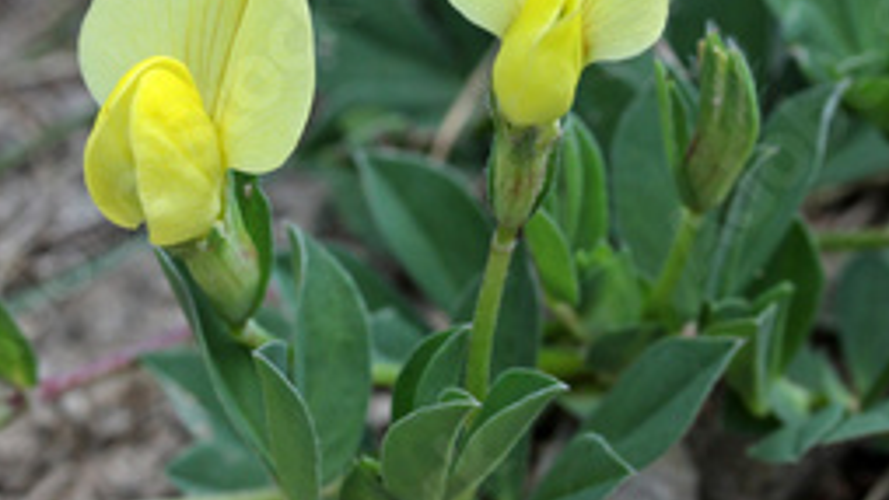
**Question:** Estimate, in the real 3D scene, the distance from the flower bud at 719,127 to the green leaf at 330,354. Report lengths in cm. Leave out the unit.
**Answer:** 3.8

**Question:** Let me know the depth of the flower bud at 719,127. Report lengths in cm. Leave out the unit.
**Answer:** 23.0

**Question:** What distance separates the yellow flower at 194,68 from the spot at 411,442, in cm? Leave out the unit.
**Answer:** 3.5

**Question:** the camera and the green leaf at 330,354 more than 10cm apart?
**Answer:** Yep

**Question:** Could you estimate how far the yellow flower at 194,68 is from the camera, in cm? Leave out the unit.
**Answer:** 22.4

